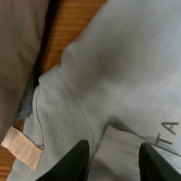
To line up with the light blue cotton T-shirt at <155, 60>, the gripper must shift right.
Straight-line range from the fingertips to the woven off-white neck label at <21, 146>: 0.120 m.
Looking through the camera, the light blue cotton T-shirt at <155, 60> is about 0.133 m away.
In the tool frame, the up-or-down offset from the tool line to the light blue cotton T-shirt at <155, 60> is 0.036 m up.
